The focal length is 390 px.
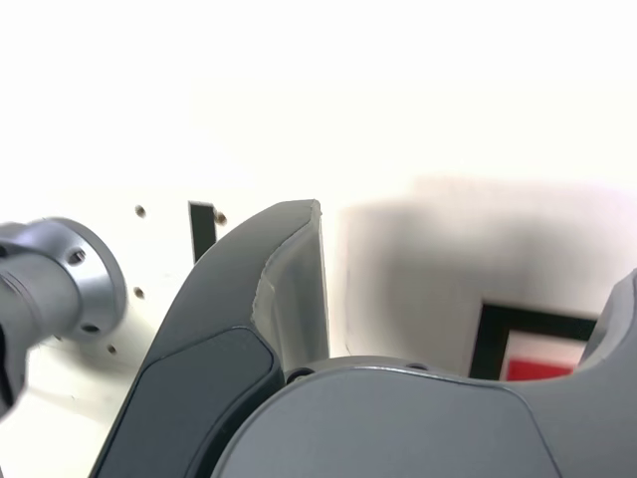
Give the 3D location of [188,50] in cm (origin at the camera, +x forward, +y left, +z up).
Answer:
(23.0, 7.6, 11.3)

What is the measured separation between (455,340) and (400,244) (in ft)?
0.224

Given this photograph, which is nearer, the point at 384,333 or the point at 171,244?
the point at 384,333

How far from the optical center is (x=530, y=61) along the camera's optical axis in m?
0.182

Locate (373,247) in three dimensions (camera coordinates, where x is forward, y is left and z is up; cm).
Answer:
(23.3, -3.5, -0.5)

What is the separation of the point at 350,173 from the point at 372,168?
13 mm

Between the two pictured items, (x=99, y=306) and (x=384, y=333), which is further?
(x=99, y=306)

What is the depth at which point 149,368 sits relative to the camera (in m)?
0.069

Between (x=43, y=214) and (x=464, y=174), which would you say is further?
(x=43, y=214)

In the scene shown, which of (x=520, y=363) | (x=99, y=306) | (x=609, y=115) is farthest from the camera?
(x=99, y=306)

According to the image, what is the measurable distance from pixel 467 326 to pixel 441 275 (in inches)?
1.40

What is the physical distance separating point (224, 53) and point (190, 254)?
13.3 centimetres

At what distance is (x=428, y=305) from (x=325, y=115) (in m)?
0.127

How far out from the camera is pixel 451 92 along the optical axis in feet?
0.644

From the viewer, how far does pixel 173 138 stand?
0.250 meters

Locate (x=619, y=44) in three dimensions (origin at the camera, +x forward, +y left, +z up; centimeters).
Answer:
(17.1, -13.5, 8.7)

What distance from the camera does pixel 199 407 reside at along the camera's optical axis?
2.43 inches

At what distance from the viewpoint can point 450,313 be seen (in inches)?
9.09

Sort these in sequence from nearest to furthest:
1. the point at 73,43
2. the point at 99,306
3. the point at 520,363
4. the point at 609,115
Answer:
the point at 609,115 < the point at 520,363 < the point at 73,43 < the point at 99,306

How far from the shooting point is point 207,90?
234 mm

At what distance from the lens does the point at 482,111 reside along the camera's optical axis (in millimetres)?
195

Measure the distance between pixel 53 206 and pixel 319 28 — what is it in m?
0.242

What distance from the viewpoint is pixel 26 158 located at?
0.292 m
